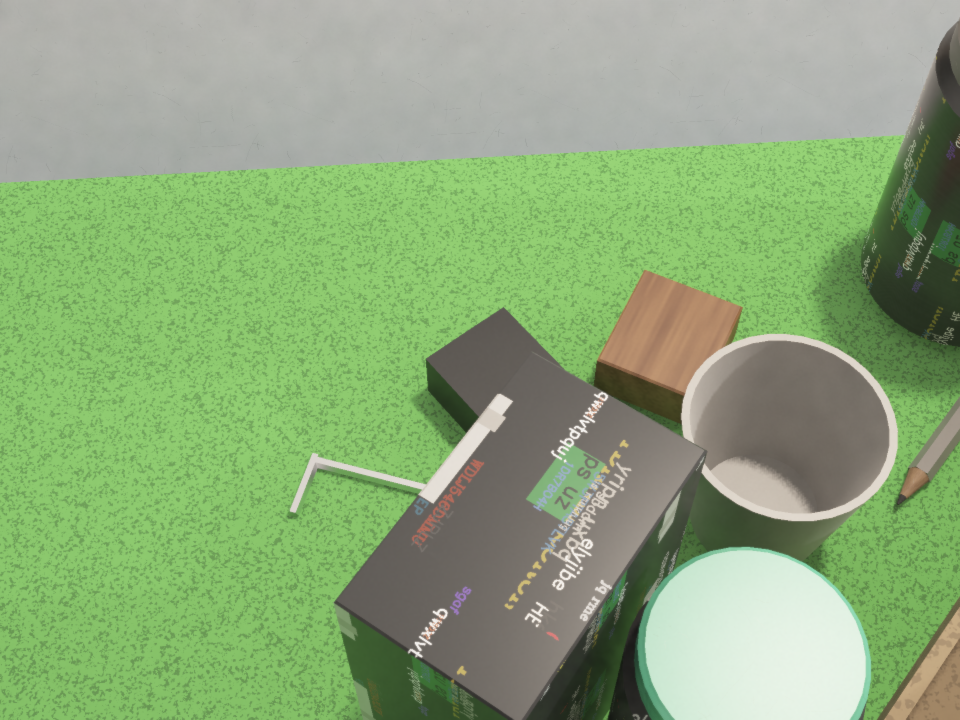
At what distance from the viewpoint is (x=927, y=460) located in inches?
22.68

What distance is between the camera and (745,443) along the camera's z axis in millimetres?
578

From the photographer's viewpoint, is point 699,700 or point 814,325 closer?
point 699,700

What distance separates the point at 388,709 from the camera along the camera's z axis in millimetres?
440

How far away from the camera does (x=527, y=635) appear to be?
37.8 centimetres

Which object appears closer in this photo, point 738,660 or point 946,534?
point 738,660

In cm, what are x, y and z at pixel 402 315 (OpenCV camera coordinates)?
(-3.6, -2.0, 62.9)

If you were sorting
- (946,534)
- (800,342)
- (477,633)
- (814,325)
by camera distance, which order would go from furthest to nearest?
(814,325)
(946,534)
(800,342)
(477,633)

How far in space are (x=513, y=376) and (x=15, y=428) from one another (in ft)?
0.912

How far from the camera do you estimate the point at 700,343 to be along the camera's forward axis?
59.0 cm

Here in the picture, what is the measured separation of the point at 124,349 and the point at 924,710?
373mm

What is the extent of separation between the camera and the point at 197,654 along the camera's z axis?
543 mm

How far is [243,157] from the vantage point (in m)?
1.038

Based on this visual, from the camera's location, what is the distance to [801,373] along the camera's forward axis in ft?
1.777

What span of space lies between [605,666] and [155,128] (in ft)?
2.215

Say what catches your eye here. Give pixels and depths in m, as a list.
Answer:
- block (663, 343): 0.590 m
- cup (785, 443): 0.574 m

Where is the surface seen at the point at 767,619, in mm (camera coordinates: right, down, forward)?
(85, 77, 403)

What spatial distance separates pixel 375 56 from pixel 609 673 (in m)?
0.593
